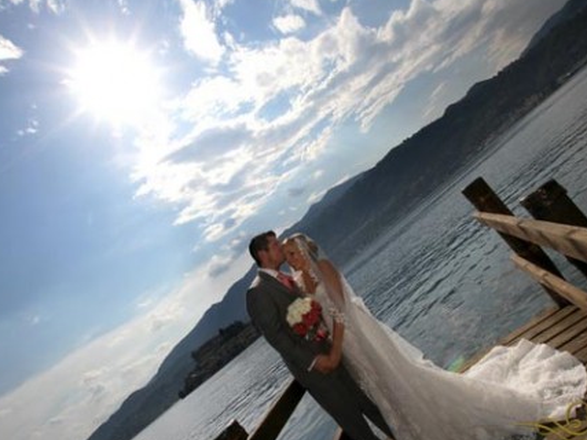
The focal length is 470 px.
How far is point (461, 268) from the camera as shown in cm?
3352

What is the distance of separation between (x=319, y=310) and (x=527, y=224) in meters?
2.16

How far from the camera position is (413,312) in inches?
1310

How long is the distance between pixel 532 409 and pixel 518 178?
57722 millimetres

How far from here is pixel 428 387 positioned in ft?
15.8

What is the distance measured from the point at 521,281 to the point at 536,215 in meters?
18.4

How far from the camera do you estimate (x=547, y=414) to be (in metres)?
4.52

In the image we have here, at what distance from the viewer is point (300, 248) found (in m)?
4.80

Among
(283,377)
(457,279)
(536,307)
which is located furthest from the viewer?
(283,377)

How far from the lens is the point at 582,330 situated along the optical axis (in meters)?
5.78

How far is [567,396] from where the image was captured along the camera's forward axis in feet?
14.9

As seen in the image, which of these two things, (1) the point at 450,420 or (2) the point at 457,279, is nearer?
(1) the point at 450,420

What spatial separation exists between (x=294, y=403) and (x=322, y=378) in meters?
0.59

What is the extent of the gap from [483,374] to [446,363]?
42.1ft

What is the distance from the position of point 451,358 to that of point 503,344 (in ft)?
38.5

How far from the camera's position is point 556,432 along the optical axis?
426 centimetres

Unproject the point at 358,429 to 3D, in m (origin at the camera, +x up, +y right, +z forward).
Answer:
(-2.13, 0.66, 4.68)

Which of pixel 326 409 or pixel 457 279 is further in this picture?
pixel 457 279

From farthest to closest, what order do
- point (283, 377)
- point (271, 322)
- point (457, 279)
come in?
point (283, 377), point (457, 279), point (271, 322)

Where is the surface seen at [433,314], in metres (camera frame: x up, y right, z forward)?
(-5.69, 8.47, 27.88)

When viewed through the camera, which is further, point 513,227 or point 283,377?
point 283,377

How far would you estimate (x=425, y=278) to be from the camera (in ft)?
144

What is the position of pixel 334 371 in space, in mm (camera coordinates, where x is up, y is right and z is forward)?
(-1561, 428, 4750)
